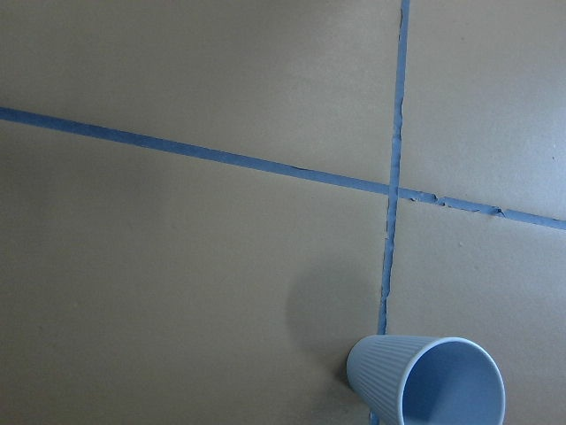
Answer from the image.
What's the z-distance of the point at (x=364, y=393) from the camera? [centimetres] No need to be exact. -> Close to 32 centimetres.
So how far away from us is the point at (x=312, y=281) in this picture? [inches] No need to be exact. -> Its depth is about 14 inches.
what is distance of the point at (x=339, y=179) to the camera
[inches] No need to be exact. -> That's 15 inches.
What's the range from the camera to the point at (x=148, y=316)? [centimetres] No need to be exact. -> 32 centimetres.
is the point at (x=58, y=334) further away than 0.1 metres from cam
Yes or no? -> Yes.
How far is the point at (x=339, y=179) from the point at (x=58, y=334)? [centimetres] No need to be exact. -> roughly 26 centimetres
